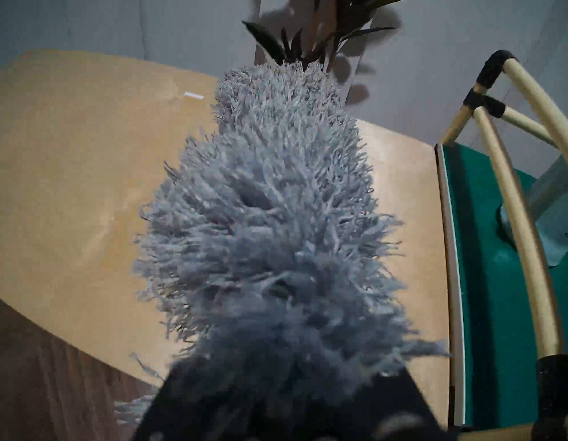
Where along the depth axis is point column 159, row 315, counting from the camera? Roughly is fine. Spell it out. thirty centimetres
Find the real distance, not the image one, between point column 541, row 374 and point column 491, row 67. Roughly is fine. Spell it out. fifty centimetres
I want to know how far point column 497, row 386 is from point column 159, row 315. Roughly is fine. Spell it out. forty centimetres
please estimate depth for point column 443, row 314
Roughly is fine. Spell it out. thirty-five centimetres
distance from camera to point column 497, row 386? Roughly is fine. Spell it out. twenty-seven centimetres
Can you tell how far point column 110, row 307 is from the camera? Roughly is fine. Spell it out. twenty-nine centimetres
